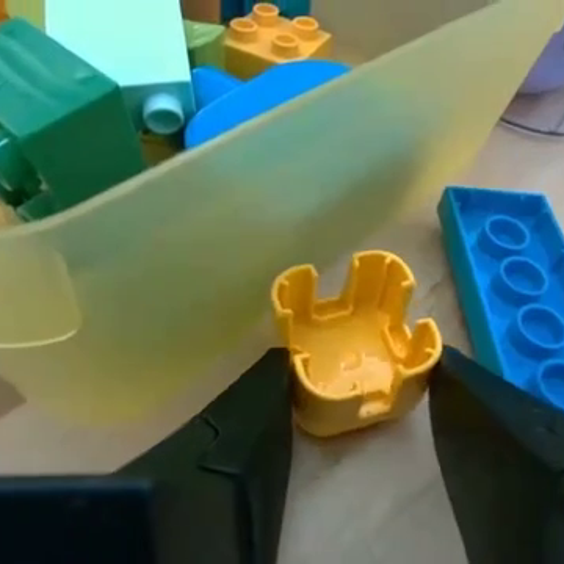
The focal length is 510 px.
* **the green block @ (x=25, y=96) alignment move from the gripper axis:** left 60 mm, then up 57 mm
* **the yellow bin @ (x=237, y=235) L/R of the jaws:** left
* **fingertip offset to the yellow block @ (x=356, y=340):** left 2 mm, then up 6 mm, then forward 4 mm
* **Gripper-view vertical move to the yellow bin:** up
